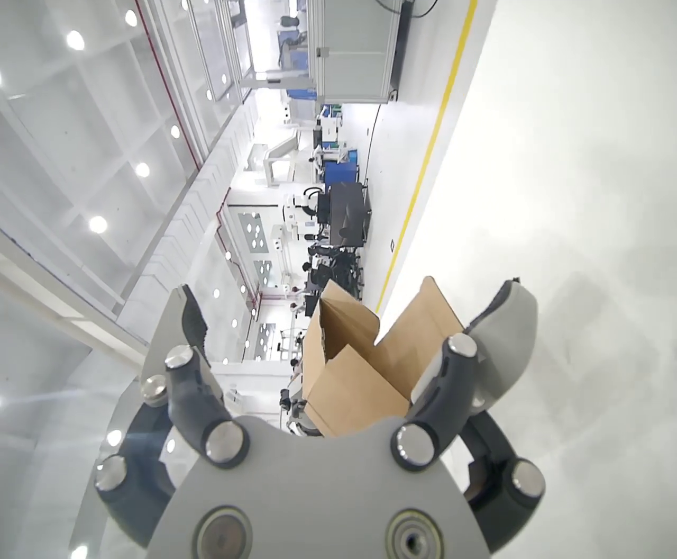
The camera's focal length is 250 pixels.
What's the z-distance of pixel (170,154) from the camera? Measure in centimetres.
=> 541.5 cm.
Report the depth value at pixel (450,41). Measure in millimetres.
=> 1541 mm.
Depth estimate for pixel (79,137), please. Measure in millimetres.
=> 3586 mm.
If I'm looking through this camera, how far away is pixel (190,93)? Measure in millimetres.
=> 5278 mm.
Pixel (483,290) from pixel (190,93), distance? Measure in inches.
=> 281.6 in.
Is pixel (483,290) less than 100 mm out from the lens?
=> No.
